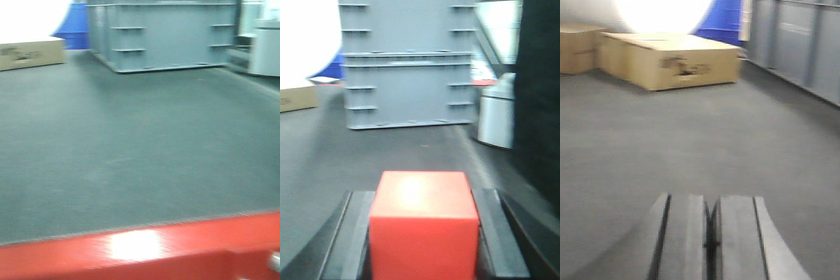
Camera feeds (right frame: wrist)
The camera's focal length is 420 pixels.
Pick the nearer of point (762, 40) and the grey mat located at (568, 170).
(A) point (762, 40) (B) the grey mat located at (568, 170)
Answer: B
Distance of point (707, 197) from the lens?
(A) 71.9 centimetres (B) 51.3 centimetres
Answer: B
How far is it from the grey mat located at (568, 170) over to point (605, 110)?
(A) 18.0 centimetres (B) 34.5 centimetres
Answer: B
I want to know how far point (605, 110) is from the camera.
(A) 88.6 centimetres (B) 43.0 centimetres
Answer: A
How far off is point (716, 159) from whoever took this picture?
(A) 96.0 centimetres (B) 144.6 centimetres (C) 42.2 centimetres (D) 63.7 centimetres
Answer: D
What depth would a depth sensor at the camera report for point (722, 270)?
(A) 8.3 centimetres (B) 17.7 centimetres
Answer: A
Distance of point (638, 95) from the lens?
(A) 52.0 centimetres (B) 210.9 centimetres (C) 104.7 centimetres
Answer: C
